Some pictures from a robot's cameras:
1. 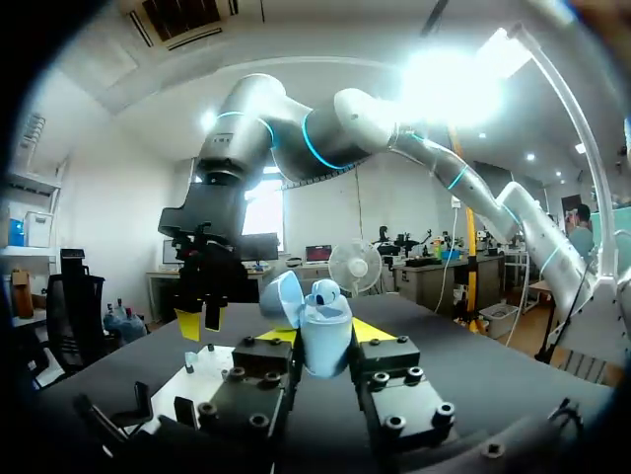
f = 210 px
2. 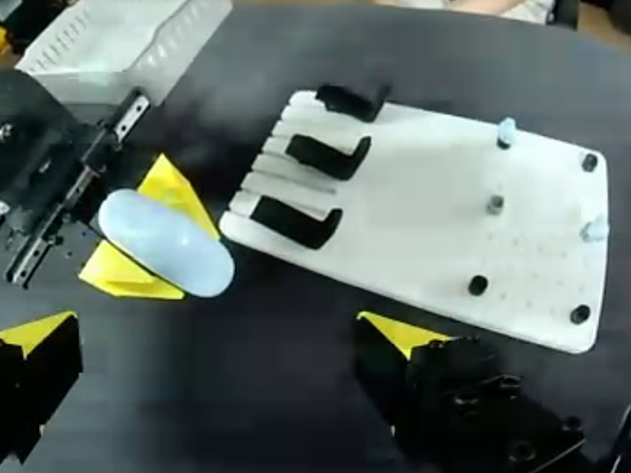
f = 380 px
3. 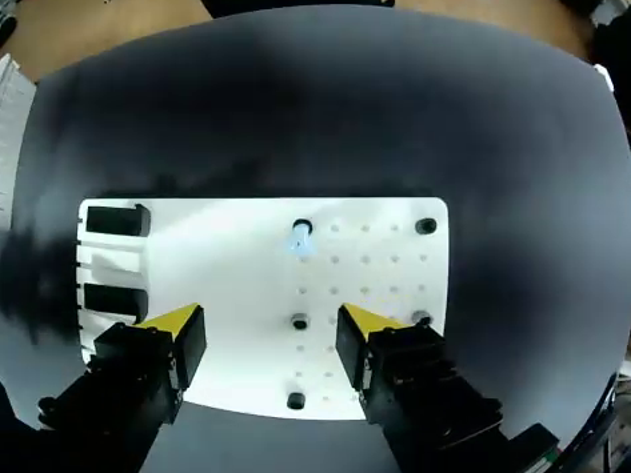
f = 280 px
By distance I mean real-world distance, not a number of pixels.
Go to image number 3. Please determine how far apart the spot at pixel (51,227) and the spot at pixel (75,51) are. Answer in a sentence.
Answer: The 3D distance between the spot at pixel (51,227) and the spot at pixel (75,51) comes to 6 ft.
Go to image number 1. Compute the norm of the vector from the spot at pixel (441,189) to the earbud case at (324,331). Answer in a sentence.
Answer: A string stretched from the spot at pixel (441,189) to the earbud case at (324,331) would measure 11 ft.
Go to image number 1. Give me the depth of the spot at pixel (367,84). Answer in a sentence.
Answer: In camera coordinates, the spot at pixel (367,84) has a depth of 5 ft.
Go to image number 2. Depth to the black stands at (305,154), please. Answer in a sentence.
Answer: The z-distance from the camera to the black stands at (305,154) is 1 ft.
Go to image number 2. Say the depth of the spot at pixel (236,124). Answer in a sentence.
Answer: The estimated depth of the spot at pixel (236,124) from the camera is 1 ft.
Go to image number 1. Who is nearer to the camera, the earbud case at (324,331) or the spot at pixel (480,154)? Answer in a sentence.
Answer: For the earbud case at (324,331) versus the spot at pixel (480,154), closer to the camera is the earbud case at (324,331).
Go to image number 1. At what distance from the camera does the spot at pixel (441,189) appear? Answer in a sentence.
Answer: The spot at pixel (441,189) appears at a camera distance of 9 ft.
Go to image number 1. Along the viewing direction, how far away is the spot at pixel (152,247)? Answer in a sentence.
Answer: Looking through the camera, the spot at pixel (152,247) is about 7 ft away.
